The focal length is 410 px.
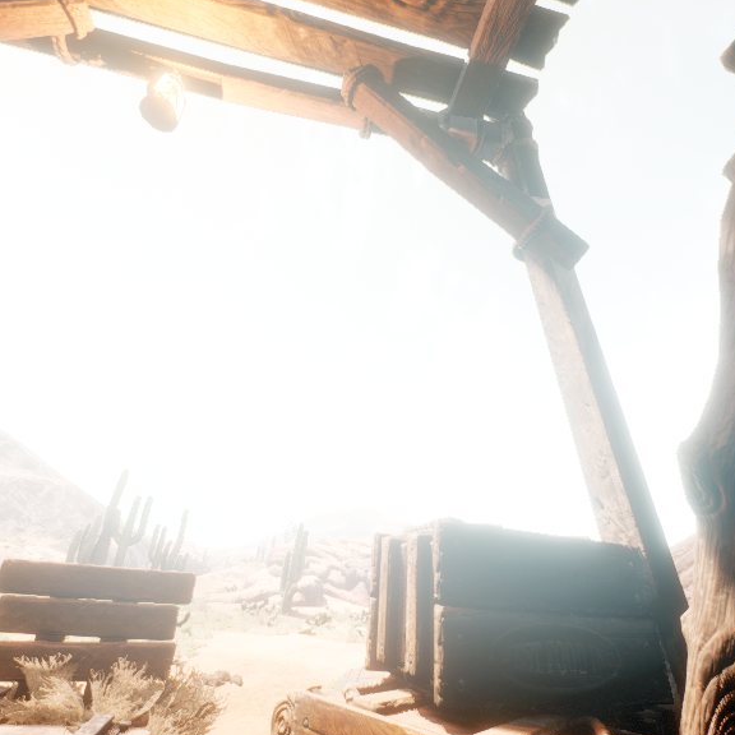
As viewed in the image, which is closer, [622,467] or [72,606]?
[622,467]

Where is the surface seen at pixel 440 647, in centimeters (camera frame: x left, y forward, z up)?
(-25, 135, -95)

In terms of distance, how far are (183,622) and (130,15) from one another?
1066 cm

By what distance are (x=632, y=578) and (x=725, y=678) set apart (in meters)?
0.60

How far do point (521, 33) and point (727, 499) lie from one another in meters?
3.21

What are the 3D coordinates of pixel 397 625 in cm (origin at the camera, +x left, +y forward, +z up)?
(-13, 172, -112)

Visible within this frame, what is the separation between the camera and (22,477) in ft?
141

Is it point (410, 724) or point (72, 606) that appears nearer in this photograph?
point (410, 724)

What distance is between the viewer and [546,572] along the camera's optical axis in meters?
1.63

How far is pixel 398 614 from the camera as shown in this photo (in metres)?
1.73

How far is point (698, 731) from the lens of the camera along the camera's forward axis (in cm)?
121

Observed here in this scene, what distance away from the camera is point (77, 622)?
8.20ft

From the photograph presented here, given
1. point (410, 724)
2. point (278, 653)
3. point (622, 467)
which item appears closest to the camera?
point (410, 724)

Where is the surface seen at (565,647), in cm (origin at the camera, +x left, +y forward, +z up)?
(-76, 152, -107)

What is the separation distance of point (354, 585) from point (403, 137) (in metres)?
29.4

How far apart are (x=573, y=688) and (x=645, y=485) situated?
1.09 metres

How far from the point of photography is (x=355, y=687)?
152 cm

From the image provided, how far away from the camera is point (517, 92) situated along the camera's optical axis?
338 cm

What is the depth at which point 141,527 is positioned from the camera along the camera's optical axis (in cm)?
1917

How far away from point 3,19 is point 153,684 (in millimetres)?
4205

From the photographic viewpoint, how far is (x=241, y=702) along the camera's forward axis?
15.1 ft

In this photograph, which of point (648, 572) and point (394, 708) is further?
point (648, 572)

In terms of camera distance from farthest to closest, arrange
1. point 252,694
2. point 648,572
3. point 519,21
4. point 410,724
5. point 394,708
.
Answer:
point 252,694 > point 519,21 > point 648,572 > point 394,708 > point 410,724
